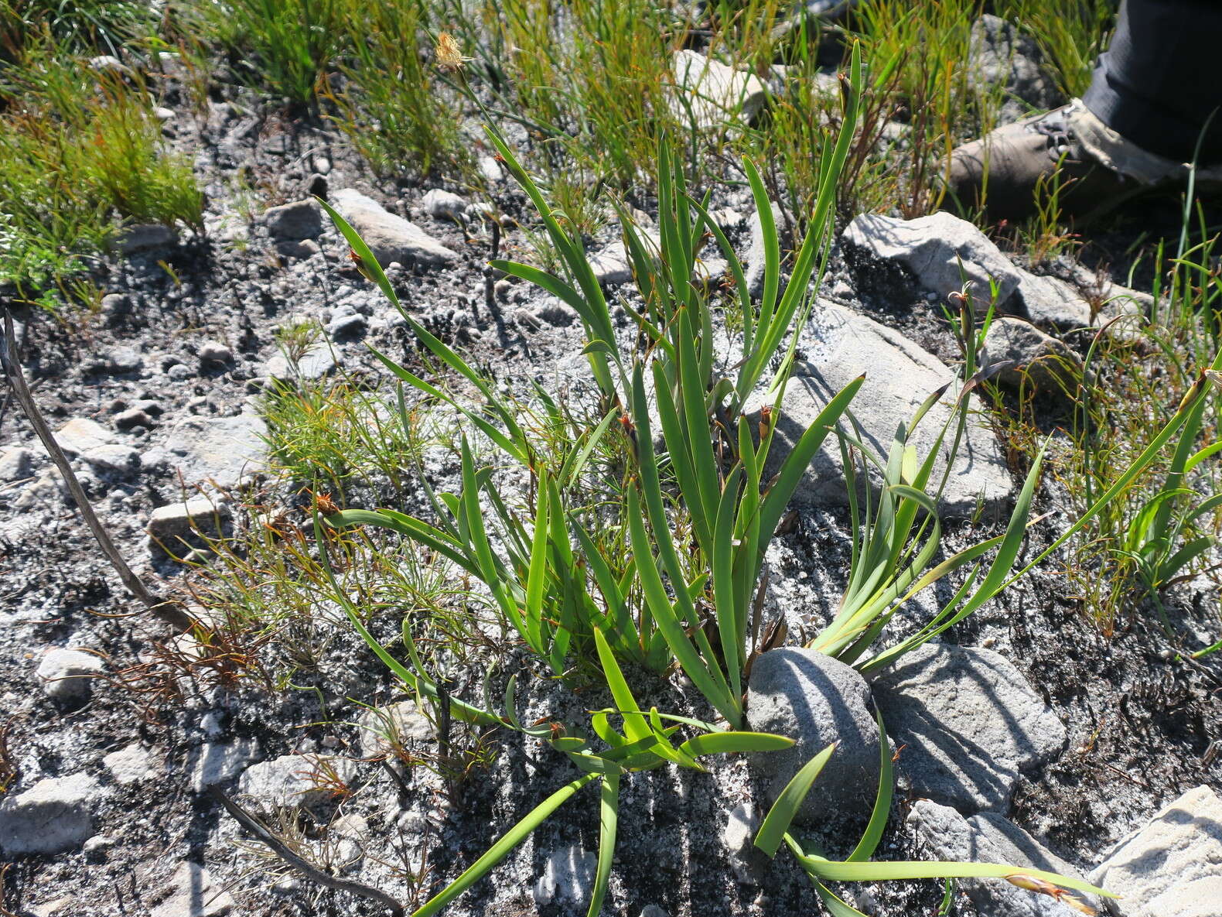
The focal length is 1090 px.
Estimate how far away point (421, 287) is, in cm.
91.8
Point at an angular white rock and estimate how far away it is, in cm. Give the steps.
Pixel: (884, 412)
Endpoints: (802, 352), (1011, 504)
Size in the image = √((1011 − 802)² + (504 − 352)²) = 258 px
Actual size ≈ 19.1 cm
Depth = focal length × actual size / size in the image = 1090 × 19.1 / 258 = 80.7 cm
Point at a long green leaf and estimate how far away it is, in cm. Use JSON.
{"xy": [465, 879], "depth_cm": 48.0}
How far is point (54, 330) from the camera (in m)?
0.860
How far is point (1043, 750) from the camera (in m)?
0.647
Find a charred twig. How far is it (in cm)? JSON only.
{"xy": [65, 470], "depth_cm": 59.3}
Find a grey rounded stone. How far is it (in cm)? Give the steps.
Pixel: (816, 726)
Endpoints: (778, 650), (861, 816)
Size in the image = √((861 − 778)² + (816 − 650)²) = 186 px
Actual size ≈ 10.1 cm
Depth = focal length × actual size / size in the image = 1090 × 10.1 / 186 = 59.2 cm
